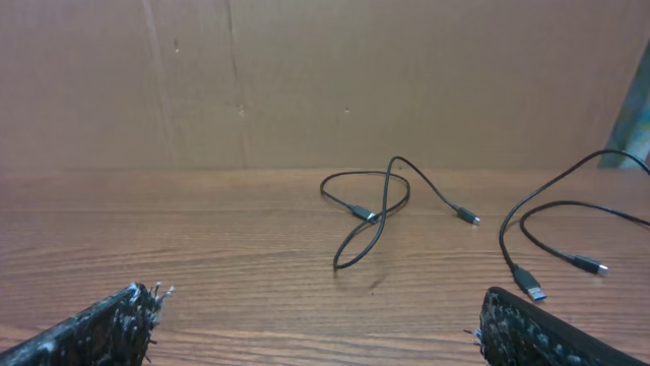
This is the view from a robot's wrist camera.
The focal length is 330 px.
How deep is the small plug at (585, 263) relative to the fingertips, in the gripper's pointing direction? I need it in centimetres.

22.7 cm

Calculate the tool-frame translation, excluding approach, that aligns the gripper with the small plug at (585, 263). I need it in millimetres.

296 mm to the right, 166 mm down

